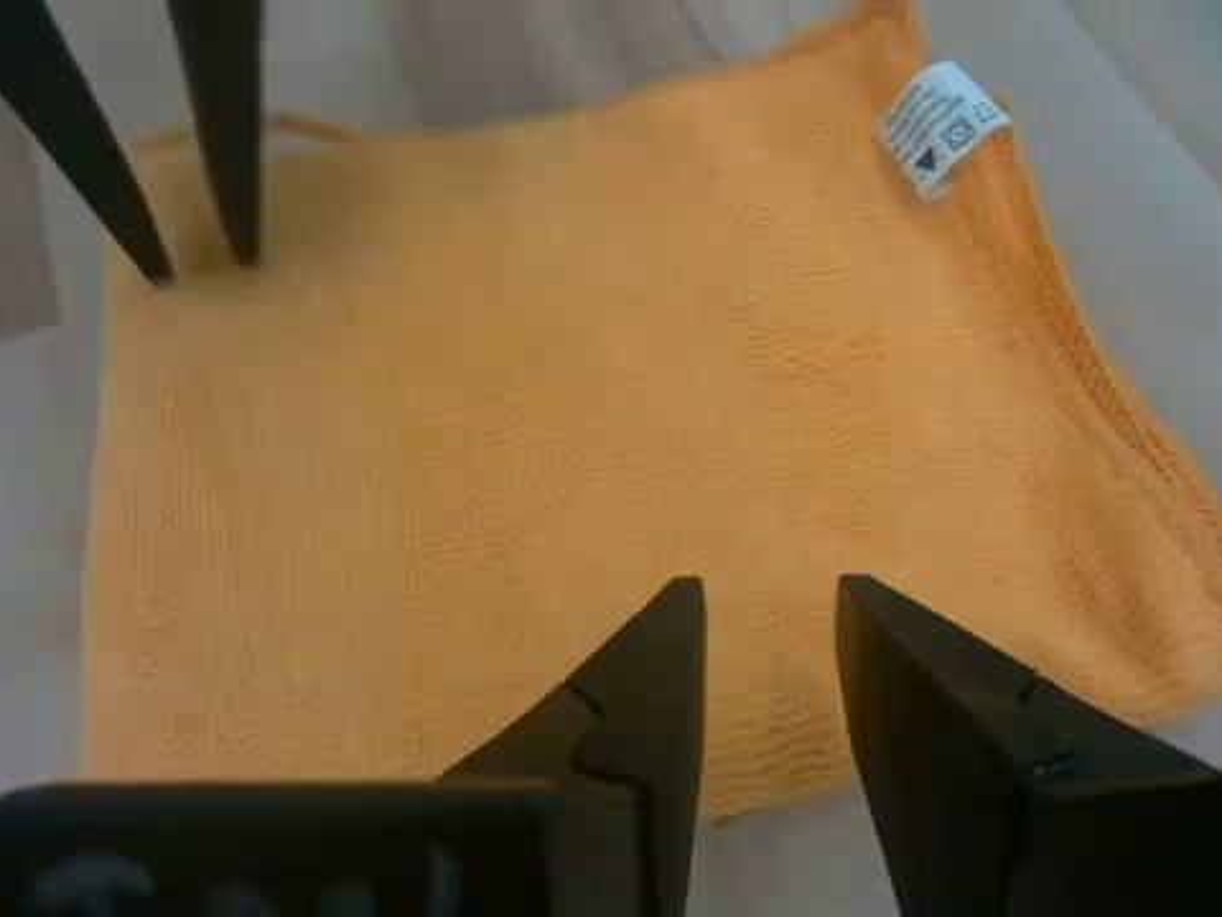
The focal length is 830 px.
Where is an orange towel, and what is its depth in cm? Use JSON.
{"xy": [617, 352], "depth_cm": 17.2}
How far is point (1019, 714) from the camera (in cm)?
6.7
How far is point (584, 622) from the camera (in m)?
0.150
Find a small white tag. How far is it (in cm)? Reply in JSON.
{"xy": [945, 115], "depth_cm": 17.5}
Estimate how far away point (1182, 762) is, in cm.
6.1
